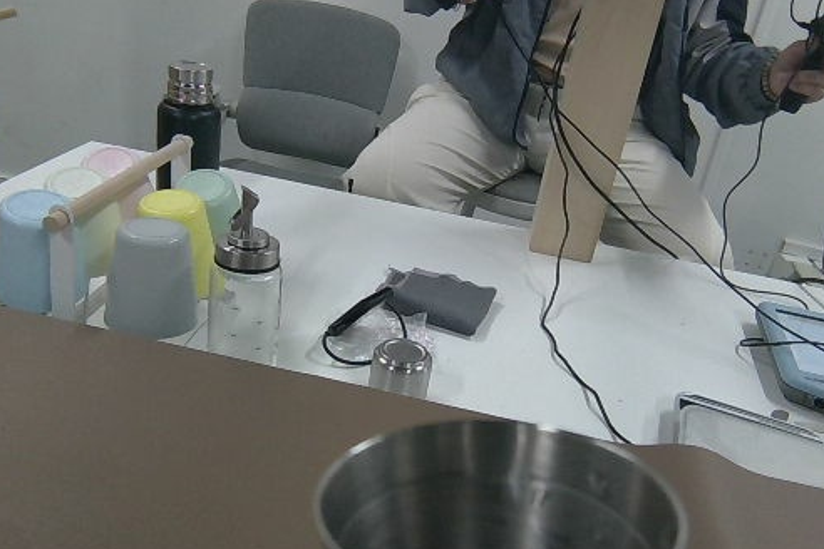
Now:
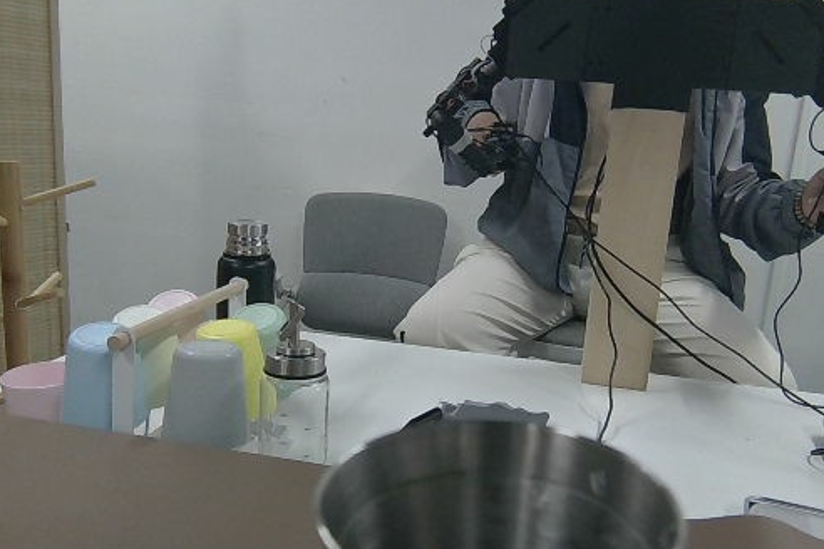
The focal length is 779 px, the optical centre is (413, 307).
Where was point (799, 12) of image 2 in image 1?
out of view
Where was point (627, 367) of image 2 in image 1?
[576, 240]
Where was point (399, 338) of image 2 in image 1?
[347, 187]
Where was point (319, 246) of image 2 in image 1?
[261, 59]
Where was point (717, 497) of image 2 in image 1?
[648, 390]
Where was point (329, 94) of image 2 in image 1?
out of view
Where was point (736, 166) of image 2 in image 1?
[709, 23]
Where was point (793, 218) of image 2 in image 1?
[758, 90]
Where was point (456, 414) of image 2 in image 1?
[404, 287]
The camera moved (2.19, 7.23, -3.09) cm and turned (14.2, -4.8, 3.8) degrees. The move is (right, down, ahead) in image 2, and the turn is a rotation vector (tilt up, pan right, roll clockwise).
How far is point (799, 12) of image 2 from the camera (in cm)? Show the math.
Match in image 1: out of view, so can't triangulate
Estimated depth ~ 97.3 cm
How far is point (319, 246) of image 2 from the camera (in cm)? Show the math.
Match in image 1: (261, 59)
Lens distortion: small
Without the rotation = (261, 59) rotated by (-14.2, 4.8, -3.8) degrees = (324, 269)
Disparity in y = 269 - 246 = 23 px
Pixels from centre = 269 - 307 = -38 px
Depth = (focal length * move down - pixels from centre * move ahead) / disparity = (779 * 7.23 - (-38) * (-3.09)) / 23 = (5632.17 - 117.42) / 23 = 5514.75 / 23 = 239.8 cm
